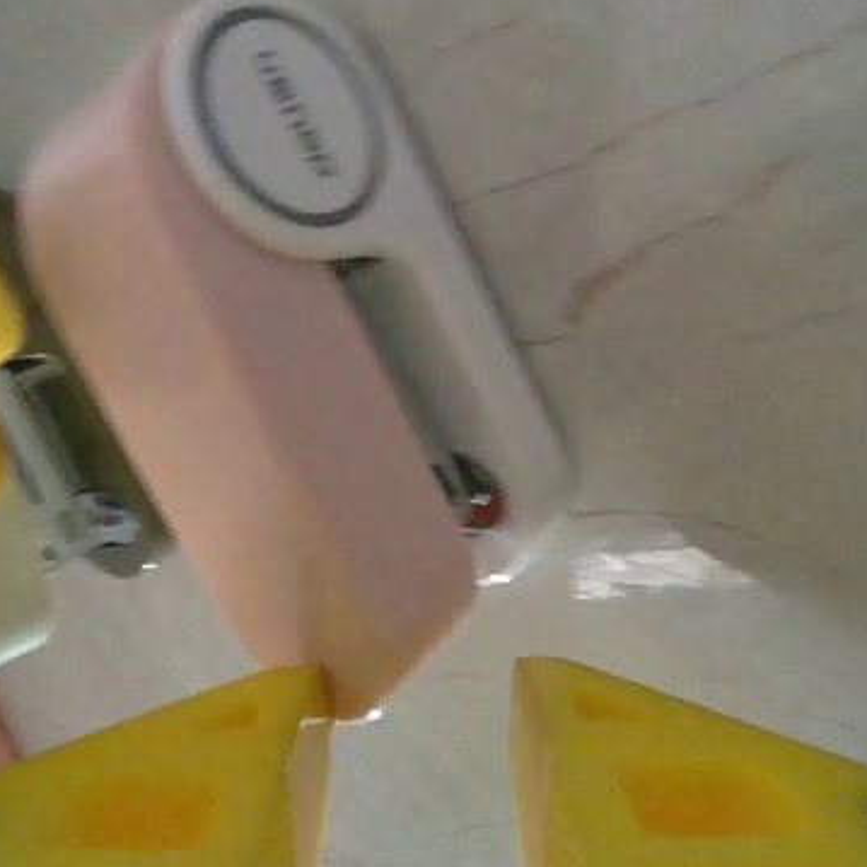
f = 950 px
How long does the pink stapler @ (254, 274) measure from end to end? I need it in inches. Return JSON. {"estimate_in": 2.3}
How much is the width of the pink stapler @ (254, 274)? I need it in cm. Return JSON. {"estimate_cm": 3.9}
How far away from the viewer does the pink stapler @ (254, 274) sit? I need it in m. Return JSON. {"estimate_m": 0.083}
